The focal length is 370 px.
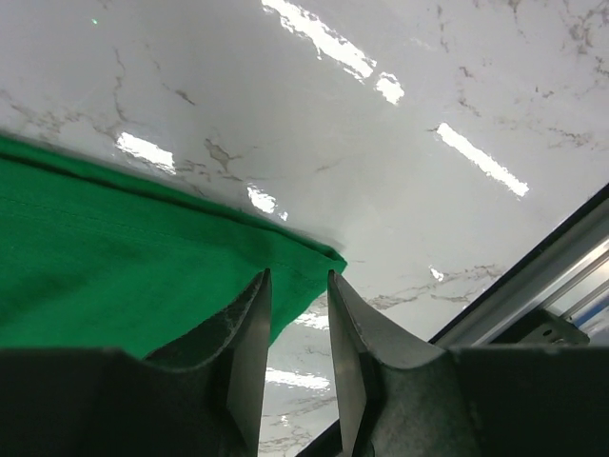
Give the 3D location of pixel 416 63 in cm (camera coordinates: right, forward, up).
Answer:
(3.8, 12.5, 5.6)

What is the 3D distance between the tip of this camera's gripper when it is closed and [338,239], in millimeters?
29

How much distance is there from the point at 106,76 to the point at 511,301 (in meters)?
0.249

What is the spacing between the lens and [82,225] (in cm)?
13.1

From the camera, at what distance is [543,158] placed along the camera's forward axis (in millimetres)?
163

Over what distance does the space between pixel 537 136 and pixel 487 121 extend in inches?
1.11

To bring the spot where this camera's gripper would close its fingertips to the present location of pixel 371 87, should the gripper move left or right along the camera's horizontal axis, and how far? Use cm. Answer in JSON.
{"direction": "right", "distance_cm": 2.5}

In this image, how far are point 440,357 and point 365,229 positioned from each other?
13.1cm

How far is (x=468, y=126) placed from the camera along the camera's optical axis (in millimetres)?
145

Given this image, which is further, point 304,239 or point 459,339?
point 459,339

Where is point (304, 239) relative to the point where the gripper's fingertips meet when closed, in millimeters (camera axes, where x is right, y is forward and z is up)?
(2, 12, 16)

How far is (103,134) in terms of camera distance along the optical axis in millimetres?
117

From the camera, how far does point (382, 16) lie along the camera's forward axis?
11.4 centimetres

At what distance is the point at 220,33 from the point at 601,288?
0.894 feet

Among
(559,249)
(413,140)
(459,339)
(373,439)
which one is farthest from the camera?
(459,339)

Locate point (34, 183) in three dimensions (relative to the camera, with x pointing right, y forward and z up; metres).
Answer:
(-0.087, 0.120, 0.015)

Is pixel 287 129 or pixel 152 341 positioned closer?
pixel 287 129

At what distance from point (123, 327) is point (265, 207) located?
0.284 feet

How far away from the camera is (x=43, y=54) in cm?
10.1

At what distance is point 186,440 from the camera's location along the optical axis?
53 millimetres

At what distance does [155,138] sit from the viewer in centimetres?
12.2

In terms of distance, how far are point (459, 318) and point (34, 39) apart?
242mm

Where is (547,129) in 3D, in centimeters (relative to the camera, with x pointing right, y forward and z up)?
(10.3, 15.4, 4.2)

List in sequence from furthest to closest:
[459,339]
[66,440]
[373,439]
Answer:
1. [459,339]
2. [373,439]
3. [66,440]

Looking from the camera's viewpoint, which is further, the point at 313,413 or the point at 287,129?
the point at 313,413

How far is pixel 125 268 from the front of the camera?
5.73 inches

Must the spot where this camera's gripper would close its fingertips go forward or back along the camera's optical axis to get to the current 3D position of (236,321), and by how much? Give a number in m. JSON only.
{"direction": "back", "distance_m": 0.054}
